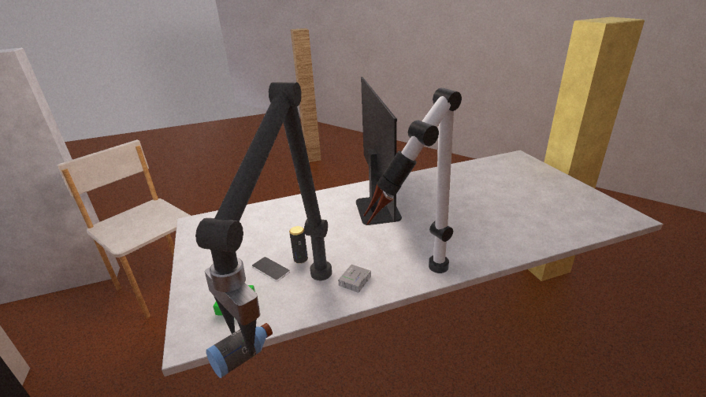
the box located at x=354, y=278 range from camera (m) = 1.29
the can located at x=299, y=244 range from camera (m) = 1.37
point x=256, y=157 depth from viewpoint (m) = 0.80
